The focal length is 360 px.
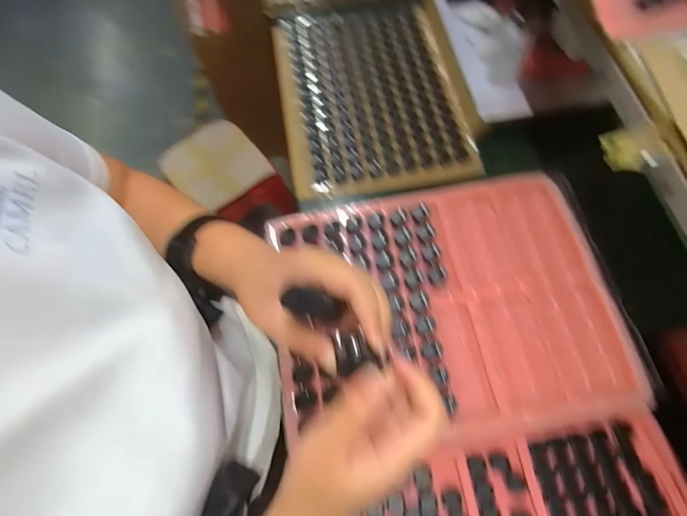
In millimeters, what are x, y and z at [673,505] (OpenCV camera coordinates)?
(466, 349, 508)

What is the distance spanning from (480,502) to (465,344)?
0.226 m

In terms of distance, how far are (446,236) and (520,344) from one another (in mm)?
195

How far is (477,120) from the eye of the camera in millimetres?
723

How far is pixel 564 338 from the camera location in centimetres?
52.0

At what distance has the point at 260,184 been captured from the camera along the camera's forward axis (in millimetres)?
1101

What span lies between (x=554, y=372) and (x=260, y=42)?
114.9cm

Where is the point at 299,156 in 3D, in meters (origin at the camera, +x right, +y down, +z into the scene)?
(-0.093, -0.211, 0.750)

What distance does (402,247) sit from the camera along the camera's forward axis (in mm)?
579

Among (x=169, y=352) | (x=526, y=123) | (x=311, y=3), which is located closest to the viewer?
(x=169, y=352)

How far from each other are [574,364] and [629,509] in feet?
0.711

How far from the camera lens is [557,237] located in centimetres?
58.0

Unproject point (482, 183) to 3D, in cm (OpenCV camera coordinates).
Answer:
(24.1, -13.0, 62.6)

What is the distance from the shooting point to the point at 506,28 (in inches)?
26.30

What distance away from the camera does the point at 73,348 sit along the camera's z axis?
197mm

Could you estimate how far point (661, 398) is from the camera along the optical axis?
2.028ft

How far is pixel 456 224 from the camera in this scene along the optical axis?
0.597m

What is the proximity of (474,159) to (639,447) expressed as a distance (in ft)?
1.758

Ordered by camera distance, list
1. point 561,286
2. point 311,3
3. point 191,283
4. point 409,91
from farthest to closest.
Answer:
point 311,3 → point 409,91 → point 561,286 → point 191,283

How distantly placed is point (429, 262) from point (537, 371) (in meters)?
0.215

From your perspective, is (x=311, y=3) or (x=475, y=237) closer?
(x=475, y=237)

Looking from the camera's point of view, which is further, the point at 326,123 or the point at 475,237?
the point at 326,123

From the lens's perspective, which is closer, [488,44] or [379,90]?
[488,44]
